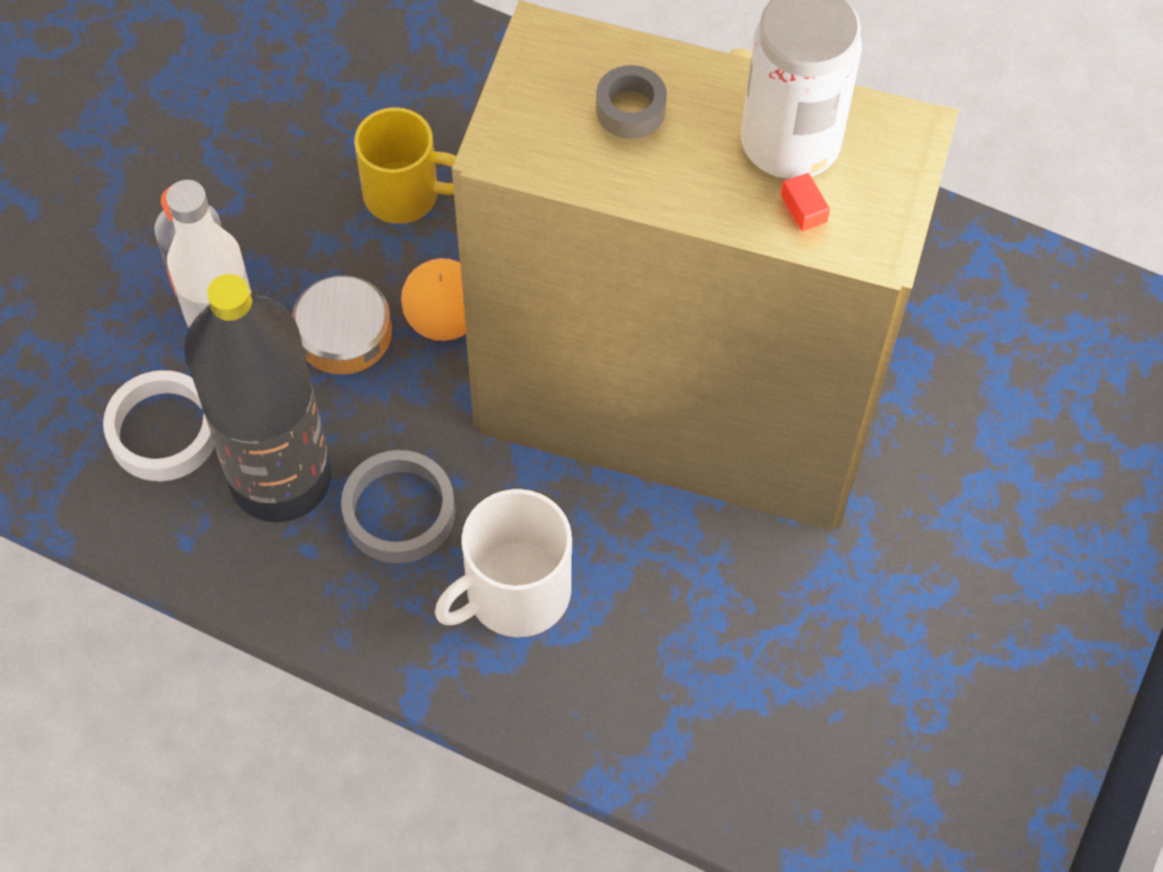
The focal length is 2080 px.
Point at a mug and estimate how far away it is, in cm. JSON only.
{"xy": [395, 150], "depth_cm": 190.2}
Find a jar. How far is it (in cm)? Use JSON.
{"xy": [800, 85], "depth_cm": 133.7}
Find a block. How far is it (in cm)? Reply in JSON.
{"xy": [805, 202], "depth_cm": 140.8}
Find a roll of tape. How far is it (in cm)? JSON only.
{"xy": [130, 399], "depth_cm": 179.5}
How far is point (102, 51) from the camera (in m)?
1.975
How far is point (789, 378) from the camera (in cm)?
155.1
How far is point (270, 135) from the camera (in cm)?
193.4
